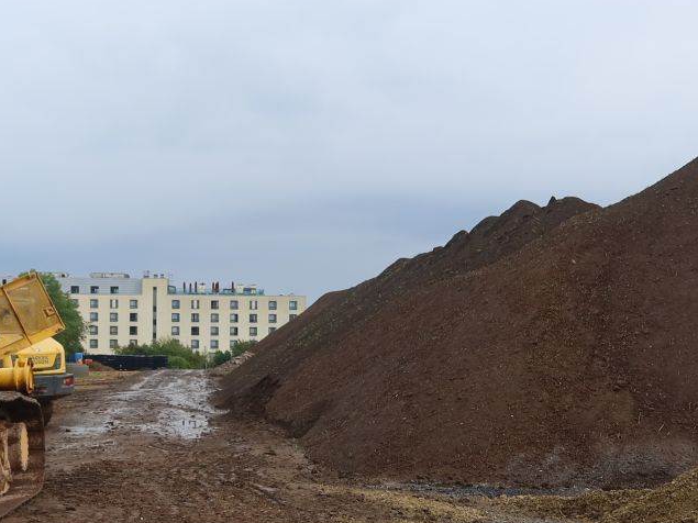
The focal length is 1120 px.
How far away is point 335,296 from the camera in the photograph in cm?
5379

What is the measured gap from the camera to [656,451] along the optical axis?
16734mm

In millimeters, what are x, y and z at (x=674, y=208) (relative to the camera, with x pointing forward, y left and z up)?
(23238, -6841, 1091)

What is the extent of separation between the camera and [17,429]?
11240mm

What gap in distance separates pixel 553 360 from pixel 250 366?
21.0 meters

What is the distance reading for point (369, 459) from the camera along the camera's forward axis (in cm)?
1734

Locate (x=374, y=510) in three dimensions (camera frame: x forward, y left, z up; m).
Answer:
(12.54, -0.30, -2.85)

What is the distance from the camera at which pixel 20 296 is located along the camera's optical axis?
12.9 meters

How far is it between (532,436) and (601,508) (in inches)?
189

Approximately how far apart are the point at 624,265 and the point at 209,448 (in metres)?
8.72

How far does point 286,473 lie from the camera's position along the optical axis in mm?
17014

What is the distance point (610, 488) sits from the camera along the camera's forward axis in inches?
633

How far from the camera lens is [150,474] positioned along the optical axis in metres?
14.2

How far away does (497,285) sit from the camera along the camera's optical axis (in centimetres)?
2255

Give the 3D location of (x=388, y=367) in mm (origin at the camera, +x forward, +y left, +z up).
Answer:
(21939, -803, -2120)

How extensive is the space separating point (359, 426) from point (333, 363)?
6.76 metres
